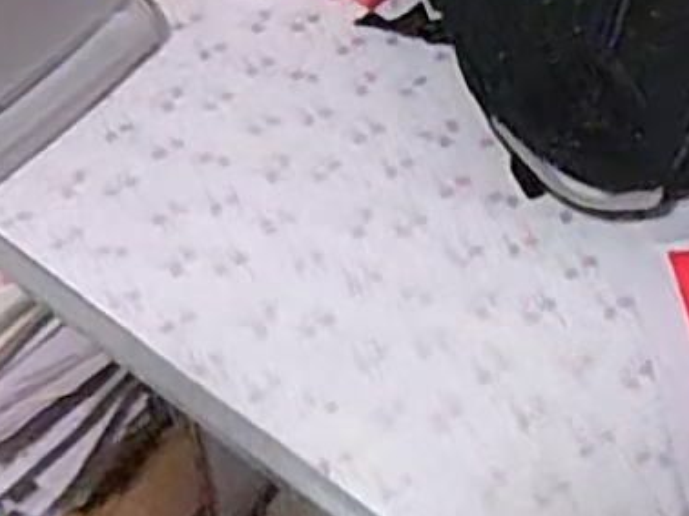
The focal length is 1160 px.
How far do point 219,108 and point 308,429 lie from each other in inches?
12.13

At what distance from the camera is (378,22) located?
103.8 cm

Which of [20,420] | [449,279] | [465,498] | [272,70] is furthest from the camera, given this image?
[20,420]

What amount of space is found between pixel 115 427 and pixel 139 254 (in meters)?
0.464

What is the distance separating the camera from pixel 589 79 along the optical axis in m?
0.875

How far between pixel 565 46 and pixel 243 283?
30.6cm

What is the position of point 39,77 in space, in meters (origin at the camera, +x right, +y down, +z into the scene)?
(-0.250, -0.148, 0.941)

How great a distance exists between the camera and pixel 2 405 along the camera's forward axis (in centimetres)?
119.6

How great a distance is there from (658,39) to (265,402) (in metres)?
0.387

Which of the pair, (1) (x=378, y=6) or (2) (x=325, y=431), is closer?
(2) (x=325, y=431)

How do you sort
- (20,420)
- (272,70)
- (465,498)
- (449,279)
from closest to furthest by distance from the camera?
(465,498) → (449,279) → (272,70) → (20,420)

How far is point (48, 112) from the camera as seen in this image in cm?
93.9

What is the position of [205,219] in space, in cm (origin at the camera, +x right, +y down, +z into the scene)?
(-11.1, -3.0, 92.1)

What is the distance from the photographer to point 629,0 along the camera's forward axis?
34.22 inches

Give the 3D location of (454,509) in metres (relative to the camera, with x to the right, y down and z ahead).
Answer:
(0.076, 0.173, 0.810)

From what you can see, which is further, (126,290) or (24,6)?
(24,6)

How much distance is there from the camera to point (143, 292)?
88.2 centimetres

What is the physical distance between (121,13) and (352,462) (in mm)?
429

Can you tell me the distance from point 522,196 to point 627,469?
24.2 centimetres

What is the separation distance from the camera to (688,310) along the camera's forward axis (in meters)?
0.873

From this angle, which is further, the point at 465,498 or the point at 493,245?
the point at 493,245

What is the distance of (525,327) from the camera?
0.877 meters

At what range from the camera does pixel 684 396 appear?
0.840m
